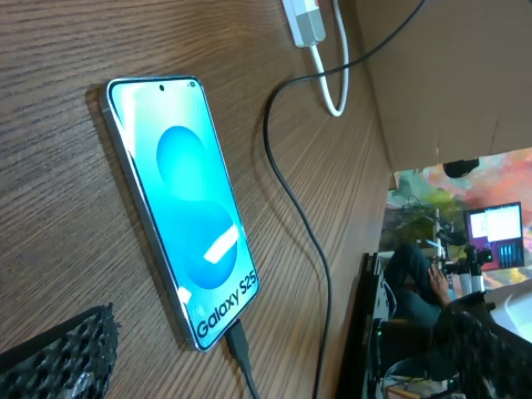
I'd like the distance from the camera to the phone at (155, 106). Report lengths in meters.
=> 0.181 m.
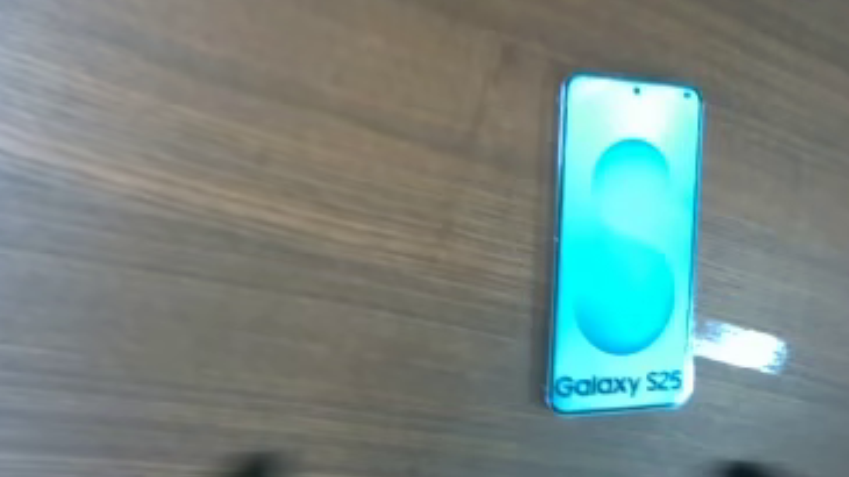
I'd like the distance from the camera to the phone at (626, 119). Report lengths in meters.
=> 0.332 m.
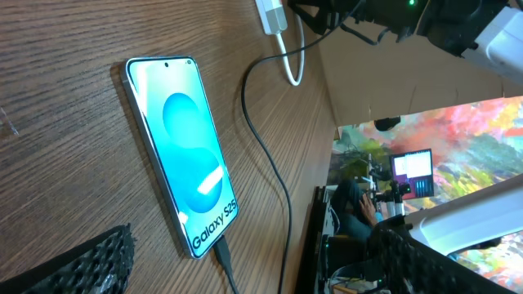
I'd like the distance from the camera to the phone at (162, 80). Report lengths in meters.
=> 0.181 m.
